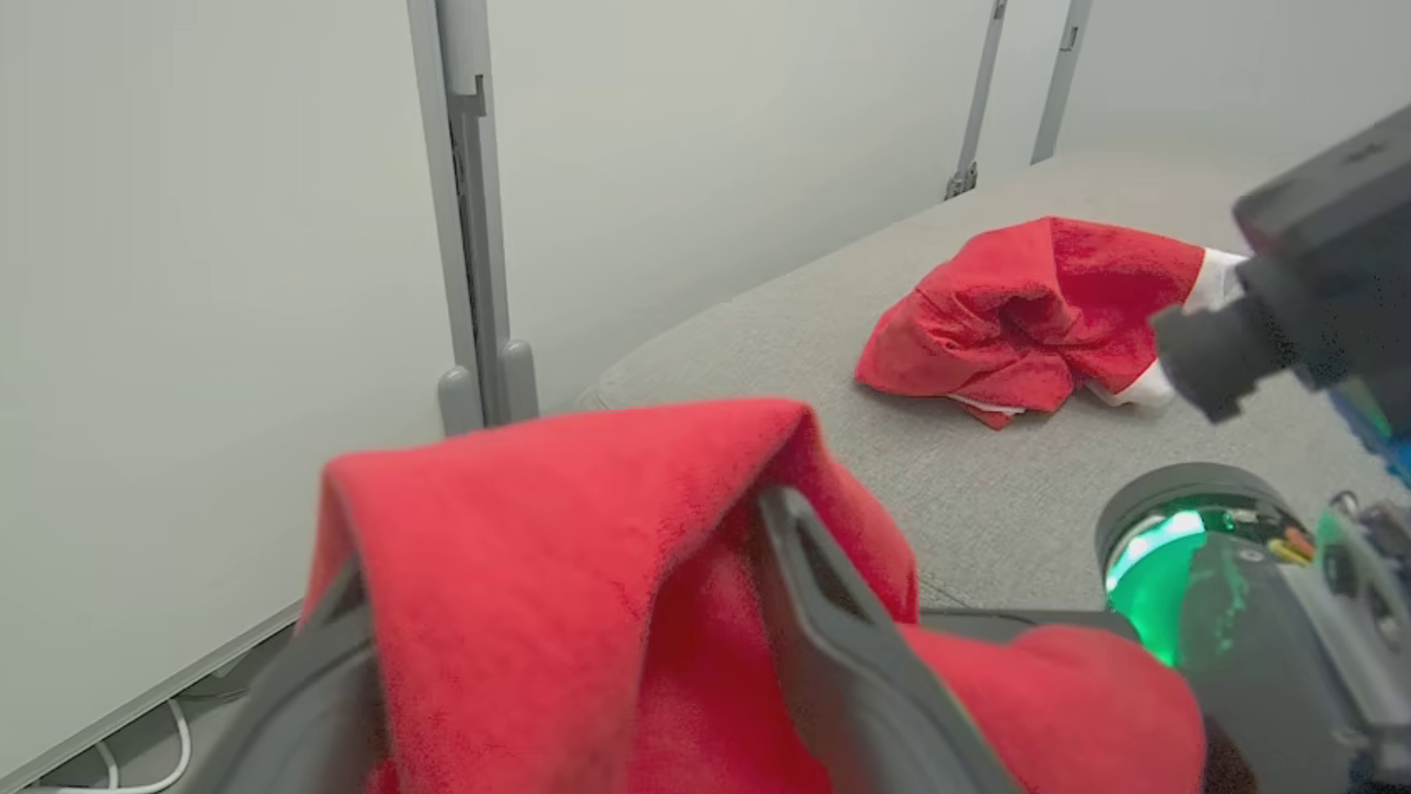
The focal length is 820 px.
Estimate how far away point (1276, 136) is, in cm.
108.7
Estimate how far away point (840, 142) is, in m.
1.15
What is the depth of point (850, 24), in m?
1.05
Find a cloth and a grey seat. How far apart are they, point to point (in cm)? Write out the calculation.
Cloth: pixel (1022, 320), depth ≈ 45.6 cm
Grey seat: pixel (993, 495), depth ≈ 43.1 cm
Offset across the image ≈ 10.1 cm
Depth offset = 45.6 - 43.1 = 2.5 cm
Straight-line distance = √(offset across the image² + depth offset²) = √(10.1² + 2.5²) = 10.4 cm
